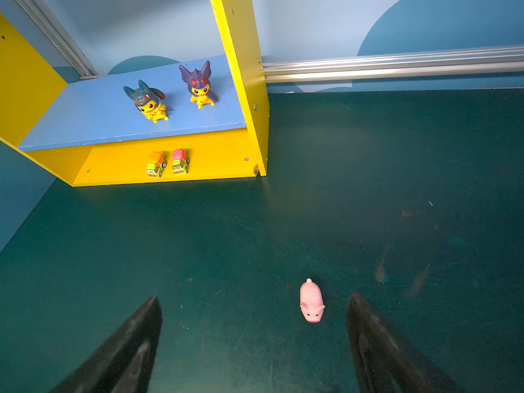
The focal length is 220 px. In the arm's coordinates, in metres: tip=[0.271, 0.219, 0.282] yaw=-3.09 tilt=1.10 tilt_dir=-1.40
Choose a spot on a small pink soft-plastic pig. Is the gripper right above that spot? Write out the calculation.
Small pink soft-plastic pig: pixel (312, 307)
Where the gripper would land: (291, 341)
Offset right in the picture ≈ 0.035 m
Offset up in the picture ≈ 0.034 m
Picture right, in the arm's axes = (cos(yaw), sin(yaw)) = (cos(-3.09), sin(-3.09)) = (-0.999, -0.052)
Picture up, in the arm's axes = (-sin(yaw), cos(yaw)) = (0.052, -0.999)
Move = offset right × picture right + offset up × picture up = 0.035 × (-0.999, -0.052) + 0.034 × (0.052, -0.999) = (-0.033, -0.036) m
Goal = tip + move = (0.271, 0.219) + (-0.033, -0.036) = (0.238, 0.183) m
Distance to move = √((-0.033)² + (-0.036)²) = 0.049 m
Lined up (within 0.02 m)? 0.049 ≥ 0.02, so no
